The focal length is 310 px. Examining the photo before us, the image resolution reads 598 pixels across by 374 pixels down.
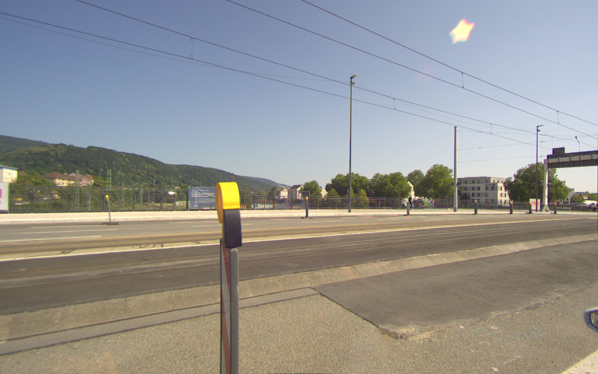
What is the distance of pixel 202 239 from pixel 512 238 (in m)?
8.61

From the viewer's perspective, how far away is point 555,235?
9.76m

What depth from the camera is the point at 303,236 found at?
8577 millimetres

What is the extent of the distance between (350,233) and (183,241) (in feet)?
15.8

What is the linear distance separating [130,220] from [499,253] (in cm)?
1727

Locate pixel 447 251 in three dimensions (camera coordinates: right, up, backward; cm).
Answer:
(330, -135, -694)

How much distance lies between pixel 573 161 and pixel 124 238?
5662cm

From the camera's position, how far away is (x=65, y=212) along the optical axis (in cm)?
2018

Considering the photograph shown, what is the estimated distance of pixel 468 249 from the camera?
735 cm

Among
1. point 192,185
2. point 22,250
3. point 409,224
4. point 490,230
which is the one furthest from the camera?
point 192,185

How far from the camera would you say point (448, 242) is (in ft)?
25.9

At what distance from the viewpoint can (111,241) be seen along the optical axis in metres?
7.72

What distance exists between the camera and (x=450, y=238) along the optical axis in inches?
343

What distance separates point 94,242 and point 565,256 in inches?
446

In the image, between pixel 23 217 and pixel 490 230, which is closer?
pixel 490 230

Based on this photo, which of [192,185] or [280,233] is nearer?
[280,233]

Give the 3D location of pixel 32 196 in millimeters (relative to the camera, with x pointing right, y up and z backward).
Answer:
(-18302, -471, -20864)

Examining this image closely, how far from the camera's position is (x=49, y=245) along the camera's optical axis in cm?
710

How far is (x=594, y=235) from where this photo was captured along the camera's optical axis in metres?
11.0

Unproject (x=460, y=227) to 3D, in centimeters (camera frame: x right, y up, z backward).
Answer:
(603, -139, -1162)

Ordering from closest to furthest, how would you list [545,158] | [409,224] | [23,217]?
[409,224], [23,217], [545,158]

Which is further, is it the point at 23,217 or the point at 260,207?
the point at 260,207

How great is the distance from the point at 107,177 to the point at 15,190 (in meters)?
19.4
